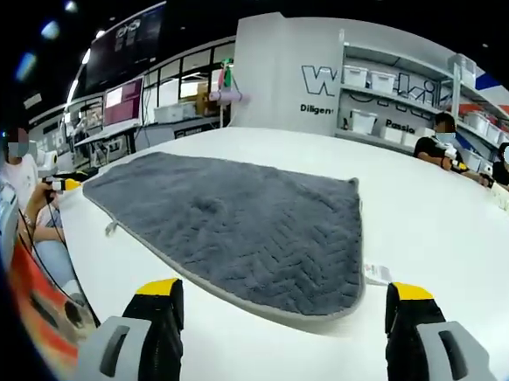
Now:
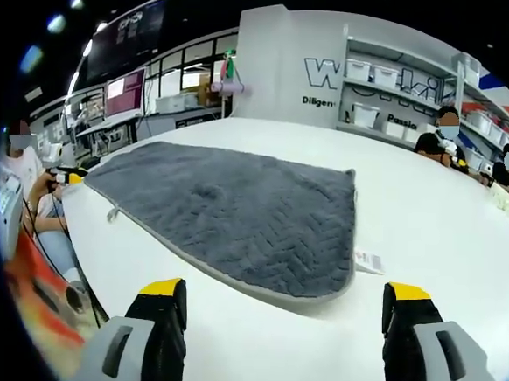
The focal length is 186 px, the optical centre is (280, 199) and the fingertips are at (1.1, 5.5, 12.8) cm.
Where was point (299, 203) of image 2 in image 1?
[303, 215]
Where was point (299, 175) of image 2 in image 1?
[301, 185]
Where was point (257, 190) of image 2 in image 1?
[259, 202]
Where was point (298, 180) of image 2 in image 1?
[300, 191]
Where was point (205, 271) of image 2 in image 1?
[209, 290]
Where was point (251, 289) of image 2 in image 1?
[258, 309]
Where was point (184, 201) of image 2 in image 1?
[183, 215]
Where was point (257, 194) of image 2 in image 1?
[259, 206]
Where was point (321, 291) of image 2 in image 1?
[331, 308]
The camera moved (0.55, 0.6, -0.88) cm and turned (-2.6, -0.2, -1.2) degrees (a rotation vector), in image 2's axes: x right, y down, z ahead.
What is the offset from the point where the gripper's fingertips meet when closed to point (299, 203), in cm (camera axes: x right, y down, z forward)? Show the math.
Match in image 1: (303, 215)
Lens distortion: small
Corrected for the turn = (303, 215) rotated by (2.6, 0.2, 1.2) degrees = (303, 207)
Parallax in x = 303 - 299 = 4 px, too small to triangulate
Depth by eye ≈ 27.7 cm
Right of the camera = (x - centre x) × depth / focal length = (299 - 280) × 27.7 / 186 = 2.8 cm
Down from the camera = (y - centre y) × depth / focal length = (203 - 199) × 27.7 / 186 = 0.6 cm
Offset = (right, down, depth) - fingertips = (2.8, 0.6, 27.7) - (1.1, 5.5, 12.8) = (1.7, -4.9, 14.9) cm
Would the fingertips close on that exact spot? no
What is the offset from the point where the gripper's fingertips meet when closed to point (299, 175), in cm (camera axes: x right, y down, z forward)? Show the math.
Match in image 1: (301, 185)
Lens distortion: small
Corrected for the turn = (301, 185) rotated by (2.6, 0.2, 1.2) degrees = (302, 177)
Parallax in x = 302 - 299 = 3 px, too small to triangulate
Depth by eye ≈ 35.5 cm
Right of the camera = (x - centre x) × depth / focal length = (299 - 280) × 35.5 / 186 = 3.6 cm
Down from the camera = (y - centre y) × depth / focal length = (175 - 199) × 35.5 / 186 = -4.6 cm
Offset = (right, down, depth) - fingertips = (3.6, -4.6, 35.5) - (1.1, 5.5, 12.8) = (2.5, -10.1, 22.7) cm
Would the fingertips close on that exact spot? no
